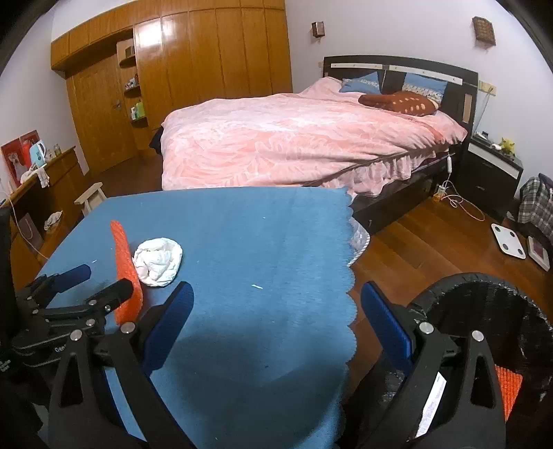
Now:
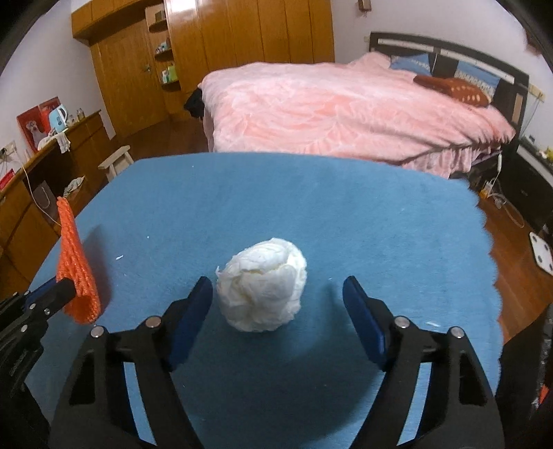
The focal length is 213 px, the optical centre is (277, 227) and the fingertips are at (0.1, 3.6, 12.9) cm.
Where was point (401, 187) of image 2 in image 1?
[272, 202]
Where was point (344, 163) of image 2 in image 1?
[238, 191]
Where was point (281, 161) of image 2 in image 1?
[195, 196]
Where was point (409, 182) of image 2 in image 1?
[282, 197]
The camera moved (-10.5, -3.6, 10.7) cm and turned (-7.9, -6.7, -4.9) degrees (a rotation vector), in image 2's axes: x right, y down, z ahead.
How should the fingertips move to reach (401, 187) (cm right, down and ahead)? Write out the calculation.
Match in image 1: (272, 202)
Lens distortion: too large to triangulate
Depth by eye ≈ 20.8 cm
Right of the camera ≈ 14.0 cm
Down from the camera ≈ -4.5 cm
Offset = (right, down, depth) − fingertips = (14.0, -4.5, 20.8) − (0.1, 3.6, 12.9) = (13.9, -8.1, 7.9) cm
Between the fingers? no
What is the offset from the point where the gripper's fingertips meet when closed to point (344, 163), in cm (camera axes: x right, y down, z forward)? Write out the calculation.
Match in image 1: (238, 191)
Lens distortion: too large to triangulate
Depth by eye ≈ 24.9 cm
Right of the camera ≈ 8.4 cm
Down from the camera ≈ -7.9 cm
Offset = (right, down, depth) − fingertips = (8.4, -7.9, 24.9) − (0.1, 3.6, 12.9) = (8.3, -11.5, 12.0) cm
Between the fingers? no
